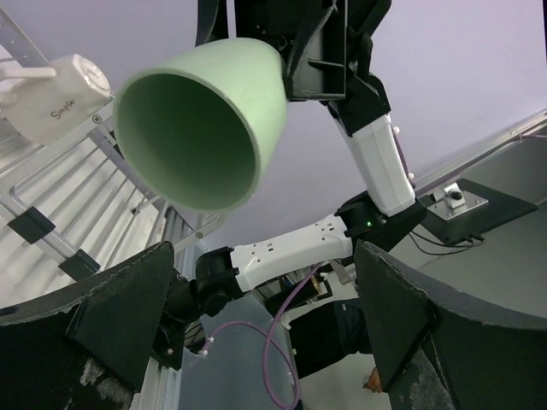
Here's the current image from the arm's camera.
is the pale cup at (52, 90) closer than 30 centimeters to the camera No.
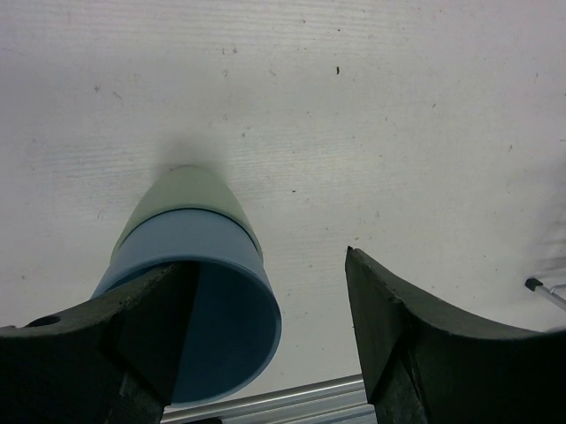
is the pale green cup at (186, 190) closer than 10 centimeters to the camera No.
